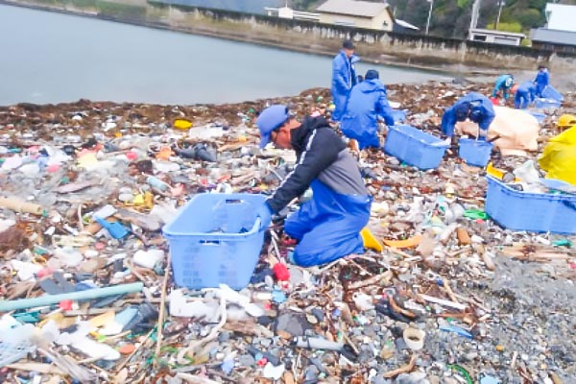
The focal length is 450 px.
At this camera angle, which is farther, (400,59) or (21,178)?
(400,59)

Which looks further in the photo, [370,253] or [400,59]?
[400,59]

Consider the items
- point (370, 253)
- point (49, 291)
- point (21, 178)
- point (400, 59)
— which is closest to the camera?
point (49, 291)

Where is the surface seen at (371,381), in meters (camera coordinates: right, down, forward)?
(0.50, 1.15, 2.71)

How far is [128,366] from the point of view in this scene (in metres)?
2.71

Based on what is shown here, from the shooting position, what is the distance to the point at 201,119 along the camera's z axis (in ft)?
31.8

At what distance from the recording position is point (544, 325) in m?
3.25

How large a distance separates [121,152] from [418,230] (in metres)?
4.32

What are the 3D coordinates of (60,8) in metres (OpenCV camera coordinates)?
(-19.96, -16.09, 39.09)

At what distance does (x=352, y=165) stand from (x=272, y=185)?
223cm

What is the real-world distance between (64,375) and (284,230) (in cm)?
211

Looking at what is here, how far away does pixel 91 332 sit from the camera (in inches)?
115

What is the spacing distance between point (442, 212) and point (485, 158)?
2.34 metres

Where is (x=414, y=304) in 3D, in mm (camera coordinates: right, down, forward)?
(963, 860, 3406)

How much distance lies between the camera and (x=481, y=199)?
224 inches

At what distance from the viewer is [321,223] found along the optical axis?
3729 millimetres

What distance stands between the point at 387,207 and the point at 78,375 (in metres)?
3.70

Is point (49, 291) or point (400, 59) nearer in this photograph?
point (49, 291)

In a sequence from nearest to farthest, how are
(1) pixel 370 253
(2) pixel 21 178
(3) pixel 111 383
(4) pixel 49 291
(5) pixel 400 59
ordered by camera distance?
1. (3) pixel 111 383
2. (4) pixel 49 291
3. (1) pixel 370 253
4. (2) pixel 21 178
5. (5) pixel 400 59

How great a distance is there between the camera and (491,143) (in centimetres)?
710

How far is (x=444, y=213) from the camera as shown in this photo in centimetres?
515

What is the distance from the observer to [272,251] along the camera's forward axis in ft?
12.7

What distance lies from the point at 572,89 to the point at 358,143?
17.1 meters
